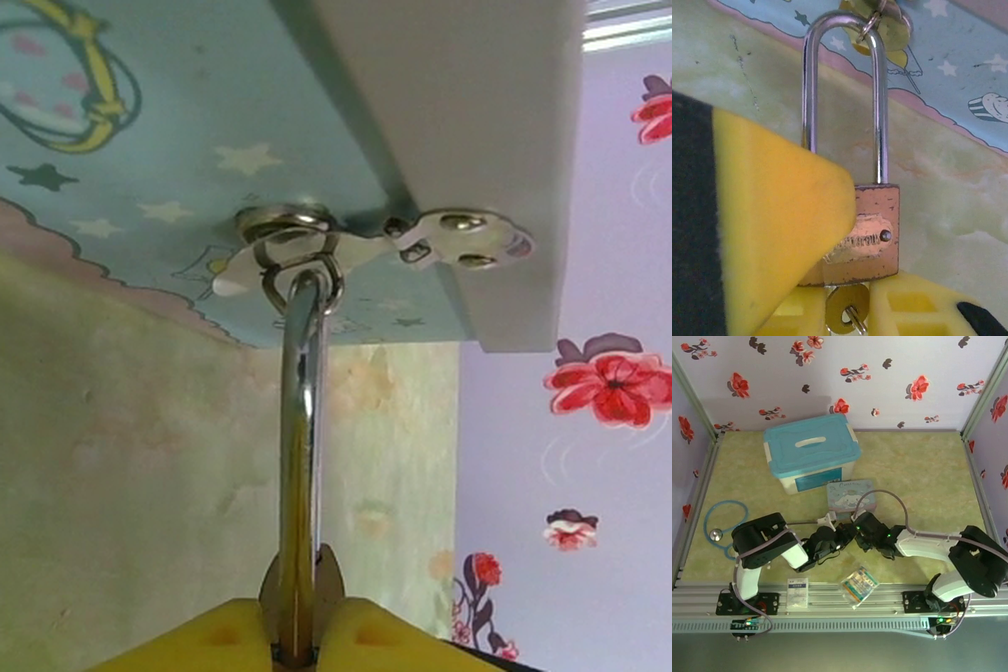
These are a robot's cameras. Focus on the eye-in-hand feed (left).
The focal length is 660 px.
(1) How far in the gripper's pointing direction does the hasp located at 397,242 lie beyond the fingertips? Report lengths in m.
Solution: ~0.019 metres
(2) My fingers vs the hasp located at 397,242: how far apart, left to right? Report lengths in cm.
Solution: right: 1.3 centimetres
